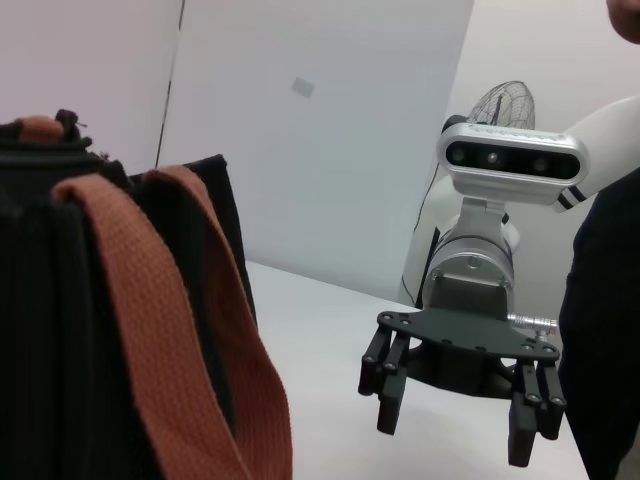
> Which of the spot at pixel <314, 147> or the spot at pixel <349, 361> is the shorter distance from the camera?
Looking at the spot at pixel <314, 147> and the spot at pixel <349, 361>, what sits nearer the lens is the spot at pixel <349, 361>.
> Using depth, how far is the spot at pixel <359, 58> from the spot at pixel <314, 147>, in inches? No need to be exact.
The estimated distance from the spot at pixel <314, 147> to the spot at pixel <359, 58> is 5 inches.
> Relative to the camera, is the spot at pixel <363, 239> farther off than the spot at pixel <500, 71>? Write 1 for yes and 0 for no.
0
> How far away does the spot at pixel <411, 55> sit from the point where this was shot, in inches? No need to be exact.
The spot at pixel <411, 55> sits 32 inches from the camera.
